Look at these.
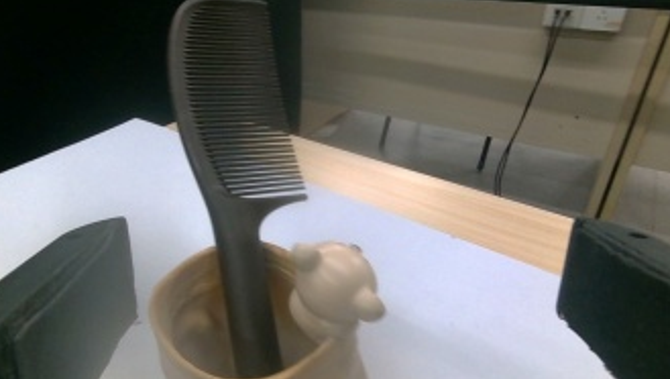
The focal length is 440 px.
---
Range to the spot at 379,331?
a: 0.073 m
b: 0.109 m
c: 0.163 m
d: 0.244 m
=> d
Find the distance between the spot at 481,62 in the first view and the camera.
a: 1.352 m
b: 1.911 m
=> a
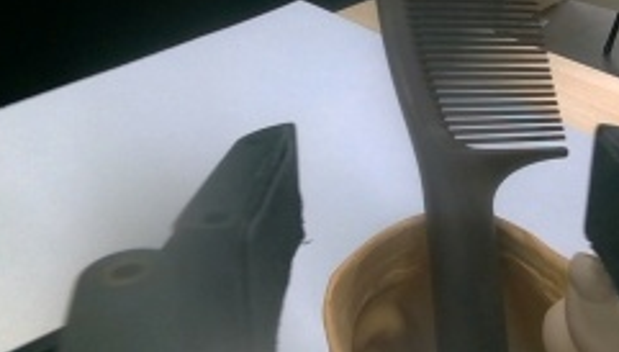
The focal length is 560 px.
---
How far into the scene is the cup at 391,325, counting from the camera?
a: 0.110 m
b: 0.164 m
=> b
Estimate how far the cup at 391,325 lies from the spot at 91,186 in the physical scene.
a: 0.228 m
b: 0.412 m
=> a
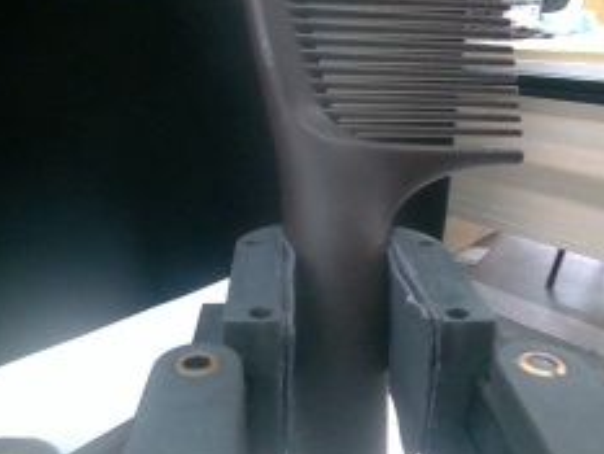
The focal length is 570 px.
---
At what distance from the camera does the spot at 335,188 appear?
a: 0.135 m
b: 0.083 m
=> b
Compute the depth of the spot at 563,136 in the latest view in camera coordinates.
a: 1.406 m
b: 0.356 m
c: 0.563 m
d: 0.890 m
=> a
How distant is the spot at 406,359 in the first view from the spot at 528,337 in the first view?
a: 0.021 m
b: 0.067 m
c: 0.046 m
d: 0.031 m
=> b
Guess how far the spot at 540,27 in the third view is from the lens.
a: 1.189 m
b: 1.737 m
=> b
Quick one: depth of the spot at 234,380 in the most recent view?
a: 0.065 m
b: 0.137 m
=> a
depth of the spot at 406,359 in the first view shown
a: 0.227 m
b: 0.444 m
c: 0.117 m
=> a
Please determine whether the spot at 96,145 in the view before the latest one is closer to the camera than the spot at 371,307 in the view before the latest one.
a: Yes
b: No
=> b
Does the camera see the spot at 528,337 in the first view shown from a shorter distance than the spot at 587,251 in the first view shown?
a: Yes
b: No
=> b
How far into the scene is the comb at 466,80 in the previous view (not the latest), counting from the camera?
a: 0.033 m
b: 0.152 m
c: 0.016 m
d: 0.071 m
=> b
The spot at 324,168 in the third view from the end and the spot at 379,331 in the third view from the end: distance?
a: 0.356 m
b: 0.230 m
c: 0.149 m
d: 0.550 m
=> b
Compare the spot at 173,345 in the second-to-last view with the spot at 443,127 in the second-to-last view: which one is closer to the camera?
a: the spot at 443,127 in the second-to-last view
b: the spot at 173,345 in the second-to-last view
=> b
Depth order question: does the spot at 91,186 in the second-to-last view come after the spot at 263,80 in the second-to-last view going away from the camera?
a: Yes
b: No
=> b
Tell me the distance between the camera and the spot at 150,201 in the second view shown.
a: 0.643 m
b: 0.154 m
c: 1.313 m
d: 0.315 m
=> d
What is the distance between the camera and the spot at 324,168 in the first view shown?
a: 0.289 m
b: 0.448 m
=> b
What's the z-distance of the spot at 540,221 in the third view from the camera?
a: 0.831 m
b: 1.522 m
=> b
